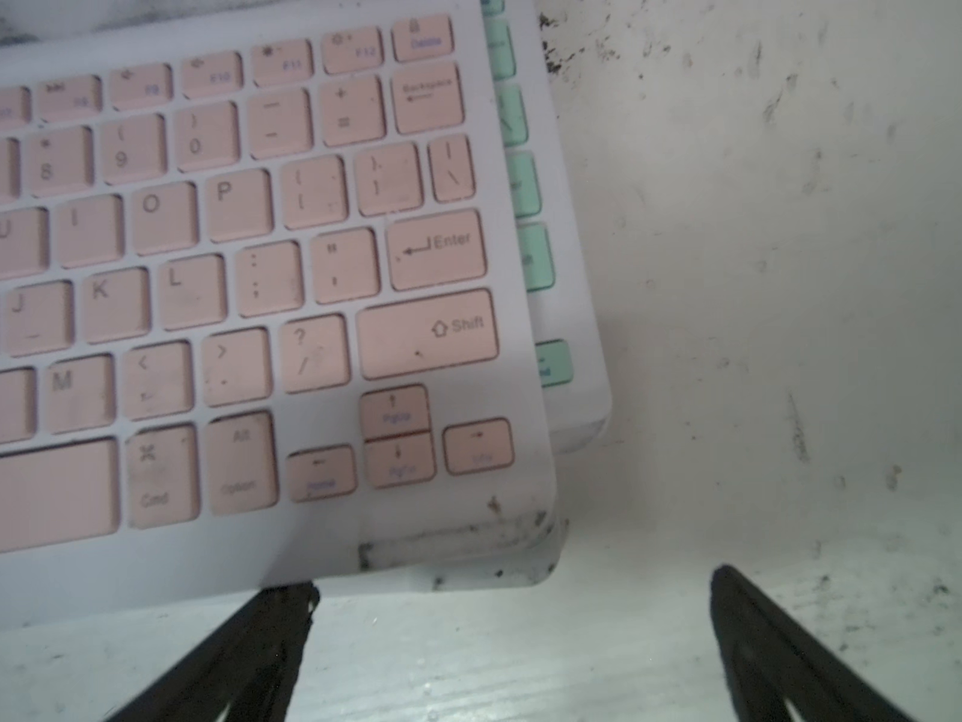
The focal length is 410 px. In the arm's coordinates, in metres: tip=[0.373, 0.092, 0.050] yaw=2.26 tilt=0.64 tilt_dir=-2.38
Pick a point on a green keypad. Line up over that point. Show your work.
Green keypad: at (521, 163)
Where the gripper would land: (516, 546)
Offset right in the picture ≈ 0.003 m
Offset up in the picture ≈ 0.095 m
Picture right, in the arm's axes = (cos(yaw), sin(yaw)) = (cos(2.26), sin(2.26)) = (-0.636, 0.772)
Picture up, in the arm's axes = (-sin(yaw), cos(yaw)) = (-0.772, -0.636)
Move = offset right * picture right + offset up * picture up = 0.003 * (-0.636, 0.772) + 0.095 * (-0.772, -0.636) = (-0.075, -0.058) m
New position = tip + move = (0.373, 0.092) + (-0.075, -0.058) = (0.298, 0.034) m
Length of the move = sqrt((-0.075)^2 + (-0.058)^2) = 0.095 m
Lined up already (within 0.02 m)? 0.095 >= 0.02, so no
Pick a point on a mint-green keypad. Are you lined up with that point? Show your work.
Mint-green keypad: at (533, 234)
Where the gripper would land: (516, 546)
Offset right in the picture ≈ 0.005 m
Offset up in the picture ≈ 0.077 m
Picture right, in the arm's axes = (cos(yaw), sin(yaw)) = (cos(2.26), sin(2.26)) = (-0.636, 0.772)
Picture up, in the arm's axes = (-sin(yaw), cos(yaw)) = (-0.772, -0.636)
Move = offset right * picture right + offset up * picture up = 0.005 * (-0.636, 0.772) + 0.077 * (-0.772, -0.636) = (-0.063, -0.045) m
New position = tip + move = (0.373, 0.092) + (-0.063, -0.045) = (0.310, 0.047) m
Length of the move = sqrt((-0.063)^2 + (-0.045)^2) = 0.077 m
Lined up (within 0.02 m)? 0.077 >= 0.02, so no
